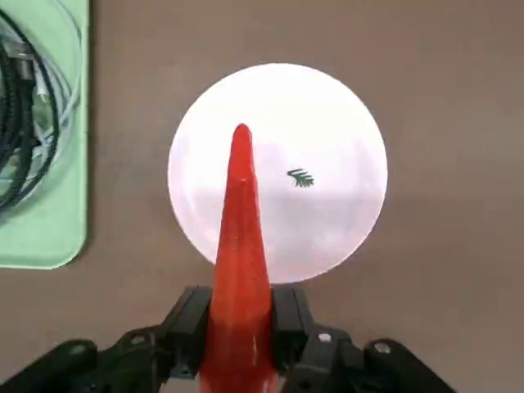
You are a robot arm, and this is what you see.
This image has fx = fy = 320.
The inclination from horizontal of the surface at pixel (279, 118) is 5 degrees.
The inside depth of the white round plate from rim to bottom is 1.3 cm.
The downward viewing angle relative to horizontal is 84 degrees.
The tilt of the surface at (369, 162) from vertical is 66 degrees.
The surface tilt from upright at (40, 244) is 90 degrees.
